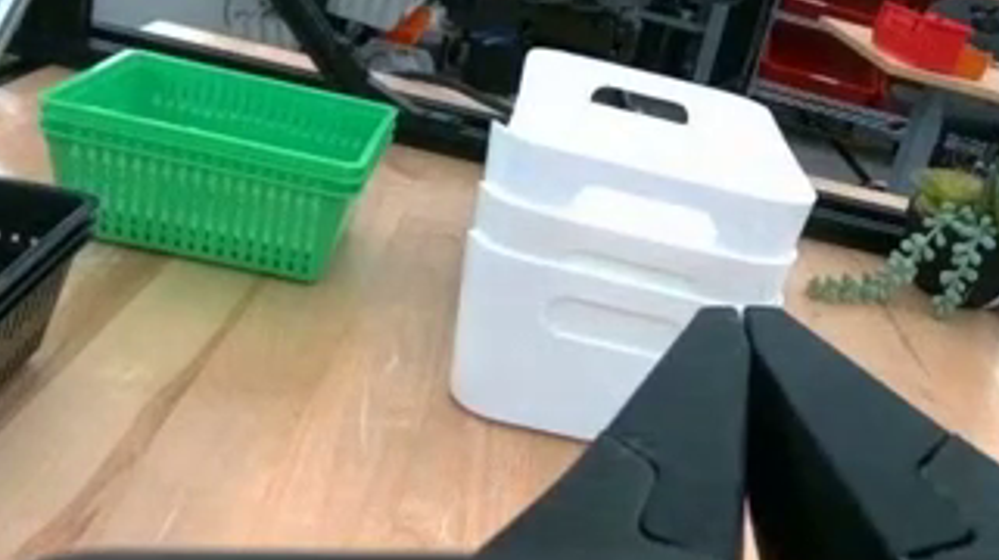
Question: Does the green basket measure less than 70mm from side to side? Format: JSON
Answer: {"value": false}

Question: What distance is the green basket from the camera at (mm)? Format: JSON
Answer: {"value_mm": 457}

